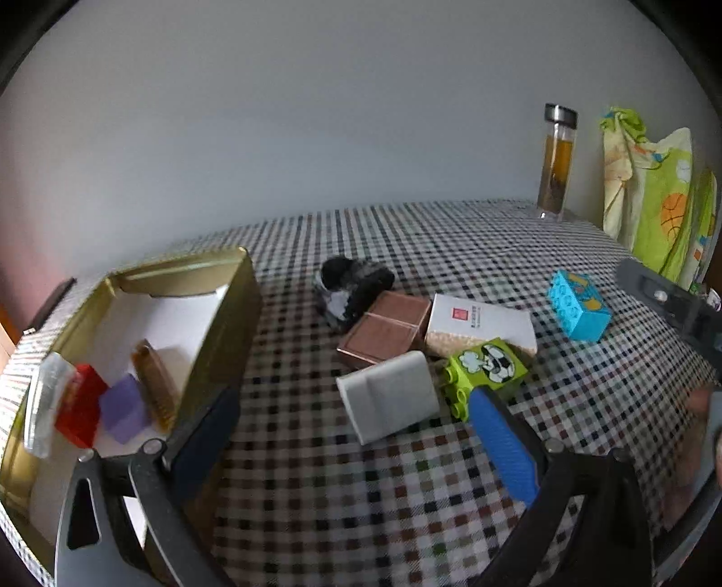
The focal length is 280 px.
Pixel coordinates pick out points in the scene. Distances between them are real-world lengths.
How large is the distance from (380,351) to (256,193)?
337 mm

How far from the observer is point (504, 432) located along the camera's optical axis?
75mm

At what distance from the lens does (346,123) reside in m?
0.33

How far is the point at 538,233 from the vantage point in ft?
1.09

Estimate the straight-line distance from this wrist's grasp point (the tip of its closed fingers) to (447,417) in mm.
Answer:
64

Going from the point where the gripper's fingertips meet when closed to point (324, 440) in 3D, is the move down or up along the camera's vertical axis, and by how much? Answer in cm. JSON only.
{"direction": "down", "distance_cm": 3.9}

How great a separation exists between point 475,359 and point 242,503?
0.15m

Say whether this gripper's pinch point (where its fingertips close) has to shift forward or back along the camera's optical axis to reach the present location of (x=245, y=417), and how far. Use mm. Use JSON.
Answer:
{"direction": "forward", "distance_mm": 20}

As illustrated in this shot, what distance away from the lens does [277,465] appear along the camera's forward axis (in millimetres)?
128

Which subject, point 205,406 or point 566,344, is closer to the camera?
point 205,406

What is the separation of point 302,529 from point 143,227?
49.7cm

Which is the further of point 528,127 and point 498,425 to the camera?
point 528,127

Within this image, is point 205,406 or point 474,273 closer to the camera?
point 205,406

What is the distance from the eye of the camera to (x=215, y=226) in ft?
1.31

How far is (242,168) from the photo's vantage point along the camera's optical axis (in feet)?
1.15

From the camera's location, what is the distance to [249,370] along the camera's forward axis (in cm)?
18.0

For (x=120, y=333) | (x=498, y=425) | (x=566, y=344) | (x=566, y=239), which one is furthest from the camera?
(x=566, y=239)

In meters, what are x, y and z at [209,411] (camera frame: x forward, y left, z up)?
(0.078, 0.048, -0.035)

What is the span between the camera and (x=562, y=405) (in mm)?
135

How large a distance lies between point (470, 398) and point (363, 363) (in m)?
0.07

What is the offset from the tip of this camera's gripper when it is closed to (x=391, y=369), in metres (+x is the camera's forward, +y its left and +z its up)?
(0.003, -0.019, 0.004)

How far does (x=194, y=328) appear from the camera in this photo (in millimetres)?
208

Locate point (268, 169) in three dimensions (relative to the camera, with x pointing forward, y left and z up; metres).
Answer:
(0.359, 0.126, 0.205)

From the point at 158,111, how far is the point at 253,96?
15.6 centimetres

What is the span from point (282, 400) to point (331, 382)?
33mm

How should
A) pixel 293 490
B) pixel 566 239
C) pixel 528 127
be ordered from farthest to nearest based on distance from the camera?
pixel 528 127 > pixel 566 239 > pixel 293 490

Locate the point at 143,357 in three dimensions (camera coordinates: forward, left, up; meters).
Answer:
(0.164, 0.161, -0.038)
